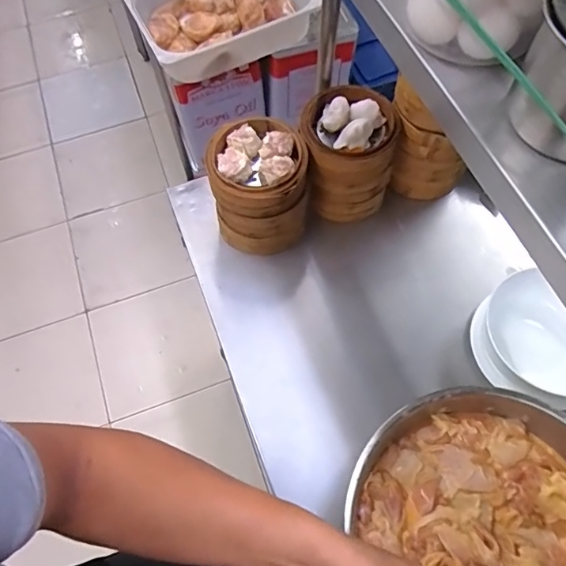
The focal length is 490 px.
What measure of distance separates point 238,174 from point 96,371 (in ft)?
4.207

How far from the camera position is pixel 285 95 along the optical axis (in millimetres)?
1401

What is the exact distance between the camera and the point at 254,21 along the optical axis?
46.87 inches

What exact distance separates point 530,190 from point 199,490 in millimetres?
394

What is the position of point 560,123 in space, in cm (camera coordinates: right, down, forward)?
(21.0, -12.0, 37.0)

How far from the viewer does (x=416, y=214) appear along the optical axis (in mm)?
858

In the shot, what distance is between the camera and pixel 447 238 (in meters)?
0.837

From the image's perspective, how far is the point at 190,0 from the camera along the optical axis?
1.176 meters

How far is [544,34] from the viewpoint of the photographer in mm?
346

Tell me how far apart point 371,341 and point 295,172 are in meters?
0.290

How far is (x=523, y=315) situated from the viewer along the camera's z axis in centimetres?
80.1

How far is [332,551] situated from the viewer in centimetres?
43.2

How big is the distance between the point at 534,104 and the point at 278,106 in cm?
112.8

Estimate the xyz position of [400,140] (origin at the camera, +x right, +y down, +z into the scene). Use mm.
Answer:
(182, -221, 759)

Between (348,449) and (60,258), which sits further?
(60,258)

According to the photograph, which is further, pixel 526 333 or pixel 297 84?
pixel 297 84

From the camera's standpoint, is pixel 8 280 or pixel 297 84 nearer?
pixel 297 84

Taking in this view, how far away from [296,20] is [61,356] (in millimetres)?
1336

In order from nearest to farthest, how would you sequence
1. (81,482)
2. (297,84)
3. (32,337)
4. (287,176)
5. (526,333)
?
(81,482)
(287,176)
(526,333)
(297,84)
(32,337)

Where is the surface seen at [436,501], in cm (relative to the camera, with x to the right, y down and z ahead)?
(18.5, 26.3, 58.9)

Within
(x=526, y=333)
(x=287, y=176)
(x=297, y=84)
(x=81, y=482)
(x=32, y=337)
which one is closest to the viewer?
(x=81, y=482)

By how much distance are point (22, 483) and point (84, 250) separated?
166.1 cm

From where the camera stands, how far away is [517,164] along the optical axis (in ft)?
1.391
